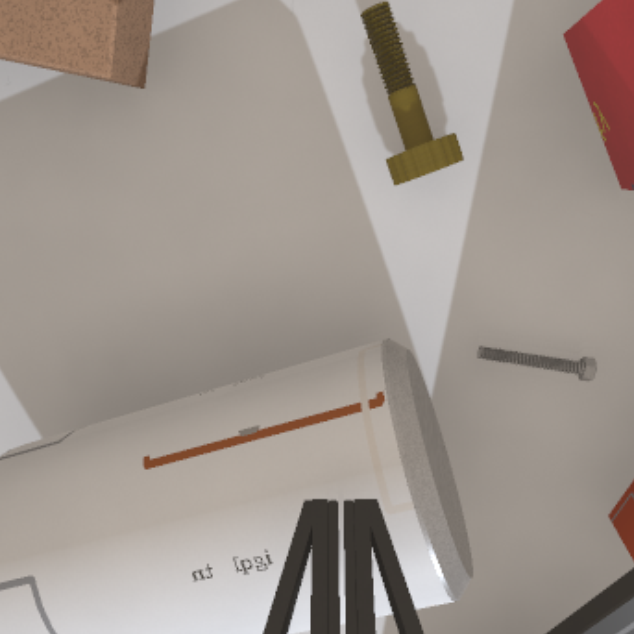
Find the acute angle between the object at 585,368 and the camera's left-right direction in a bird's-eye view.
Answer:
About 7 degrees.
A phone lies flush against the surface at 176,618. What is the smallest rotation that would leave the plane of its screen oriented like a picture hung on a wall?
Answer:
About 78 degrees.
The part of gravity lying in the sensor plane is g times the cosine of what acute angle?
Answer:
About 74 degrees.
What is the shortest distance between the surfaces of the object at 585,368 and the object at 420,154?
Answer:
About 52 mm.
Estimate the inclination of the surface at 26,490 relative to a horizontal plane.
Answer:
About 56 degrees.
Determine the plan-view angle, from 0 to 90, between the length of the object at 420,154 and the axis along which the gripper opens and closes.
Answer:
About 70 degrees.
